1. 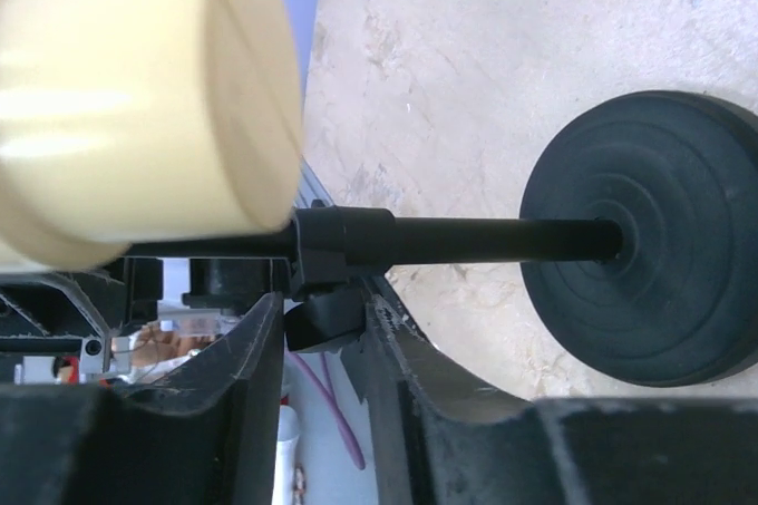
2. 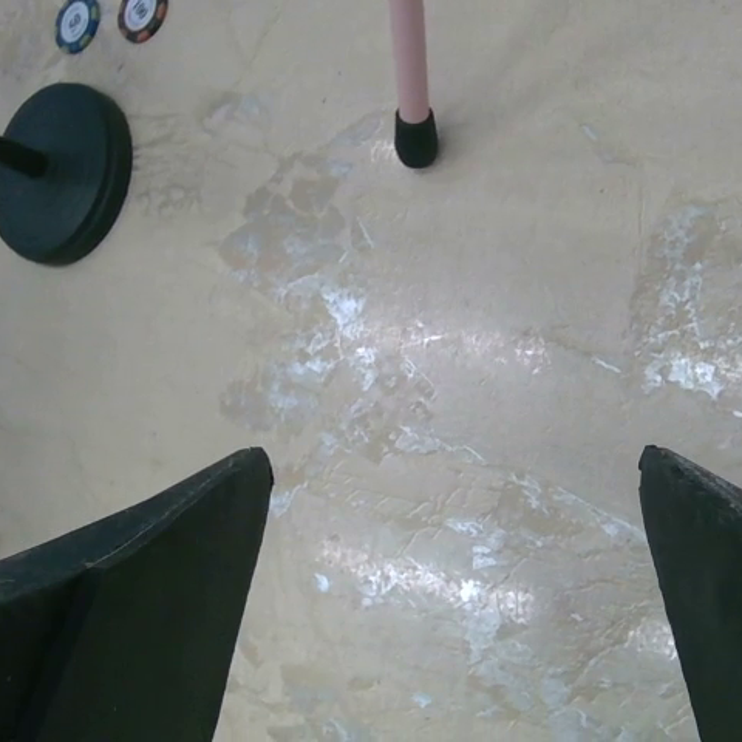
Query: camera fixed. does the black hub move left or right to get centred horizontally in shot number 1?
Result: left
